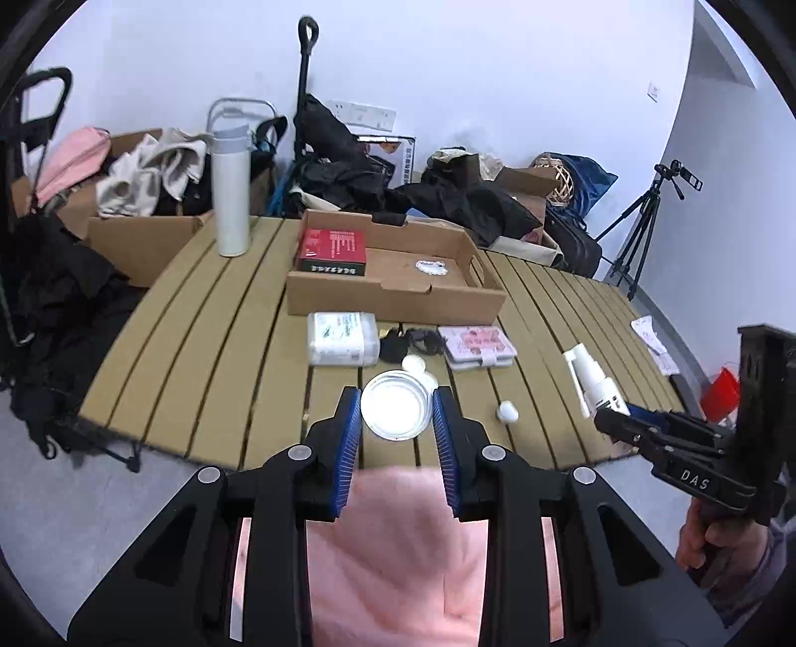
### With a dark bar growing down from the image's top, would the tall white flask stay uncovered longer than the round white lid?
No

### Sorting items by how far they are from the camera, farthest first, does the round white lid come after the tall white flask?
Yes

### To separate the tall white flask from the round white lid by inserting the gripper between them, on which side of the tall white flask does it enter in the image, left or right?
Right

### Which of the tall white flask or the round white lid sits with a smaller gap to the image's upper border?
The tall white flask

### To get the tall white flask out of the picture by the longest sideways route, do I slide it left or right?
Right

